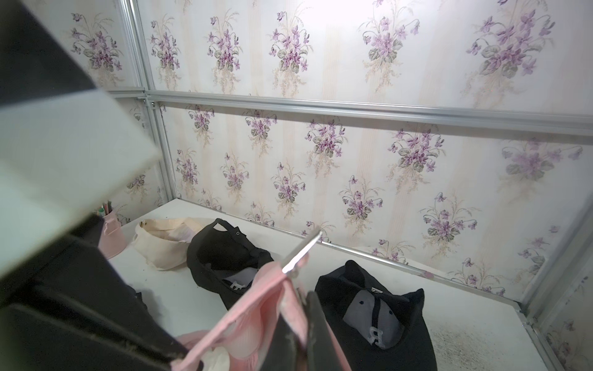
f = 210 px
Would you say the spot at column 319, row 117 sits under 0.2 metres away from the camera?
Nope
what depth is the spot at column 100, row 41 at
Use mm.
610 millimetres.
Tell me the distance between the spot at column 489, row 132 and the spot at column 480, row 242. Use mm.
Roughly 258 millimetres.
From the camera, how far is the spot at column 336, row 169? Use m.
Around 0.611 metres.
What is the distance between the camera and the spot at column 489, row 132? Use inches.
Roughly 17.4 inches.
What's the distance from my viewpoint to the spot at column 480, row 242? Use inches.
Looks like 20.5 inches.
